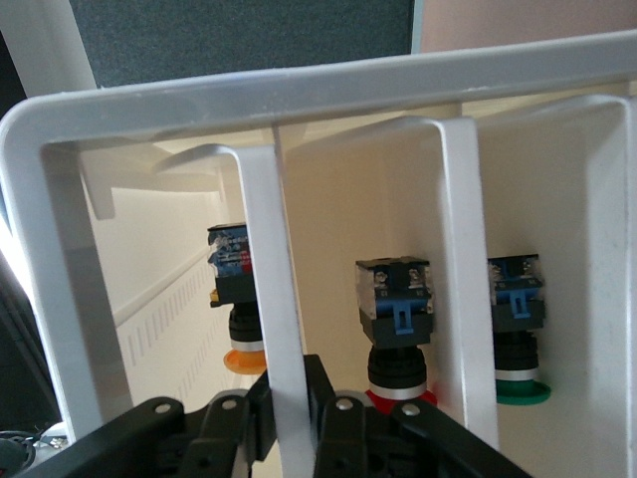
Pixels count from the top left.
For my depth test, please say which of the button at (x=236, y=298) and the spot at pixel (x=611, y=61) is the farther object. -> button at (x=236, y=298)
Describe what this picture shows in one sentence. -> A white divided plastic bin holds three push-button switches, one in each visible compartment, with black gripper fingers reaching in from the bottom edge.
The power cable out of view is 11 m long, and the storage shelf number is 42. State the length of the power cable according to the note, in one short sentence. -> The power cable is 11 m long.
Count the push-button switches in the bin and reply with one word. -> Three
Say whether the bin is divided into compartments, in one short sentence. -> Yes, the bin is divided into compartments.
